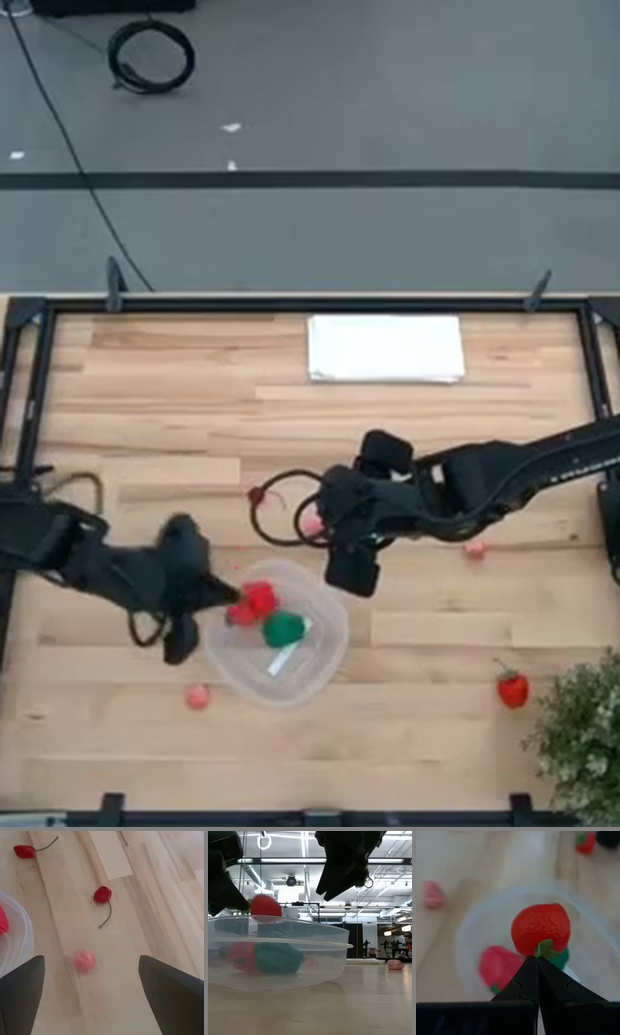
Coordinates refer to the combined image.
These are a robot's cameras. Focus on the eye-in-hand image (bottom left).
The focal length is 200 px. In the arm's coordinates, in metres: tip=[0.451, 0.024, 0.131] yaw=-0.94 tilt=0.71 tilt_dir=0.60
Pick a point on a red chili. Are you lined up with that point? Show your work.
Red chili: pixel (25, 851)
Going straight down, the gripper lands at: (82, 981)
Gap right in the picture ≈ -0.082 m
Gap up in the picture ≈ 0.180 m
Picture right, in the arm's axes = (cos(yaw), sin(yaw)) = (cos(-0.94), sin(-0.94)) = (0.590, -0.808)
Picture up, in the arm's axes = (-sin(yaw), cos(yaw)) = (0.808, 0.590)
Move = gap right × picture right + gap up × picture up = -0.082 × (0.590, -0.808) + 0.180 × (0.808, 0.590) = (0.097, 0.172) m
Goal = tip + move = (0.451, 0.024) + (0.097, 0.172) = (0.548, 0.196) m
Length of the move = √(0.097² + 0.172²) = 0.197 m
Lined up (within 0.02 m)? 0.197 ≥ 0.02, so no
